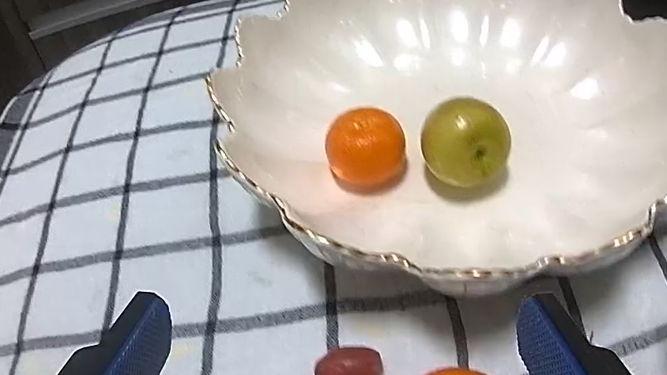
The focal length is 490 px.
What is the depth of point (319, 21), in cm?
33.9
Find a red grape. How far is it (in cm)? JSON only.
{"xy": [347, 368], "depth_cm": 19.6}
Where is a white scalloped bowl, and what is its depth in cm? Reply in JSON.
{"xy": [586, 229], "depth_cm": 22.4}
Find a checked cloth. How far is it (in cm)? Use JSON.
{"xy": [160, 229], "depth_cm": 27.3}
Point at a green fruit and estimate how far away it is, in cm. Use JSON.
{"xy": [465, 143], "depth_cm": 23.8}
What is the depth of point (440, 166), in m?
0.245
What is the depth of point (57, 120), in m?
0.357
